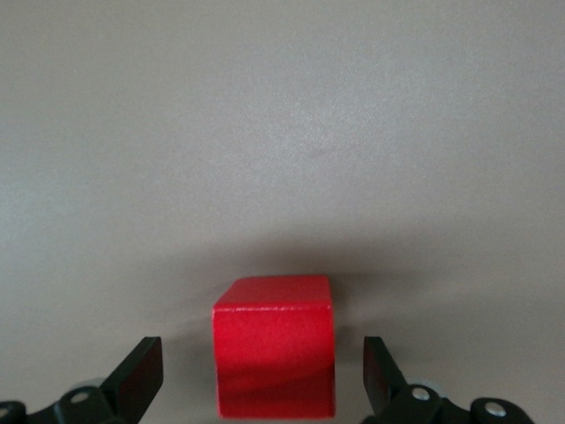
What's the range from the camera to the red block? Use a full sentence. The camera sees the red block at a depth of 0.123 metres.
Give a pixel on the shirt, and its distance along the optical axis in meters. This photo doesn't show any shirt.
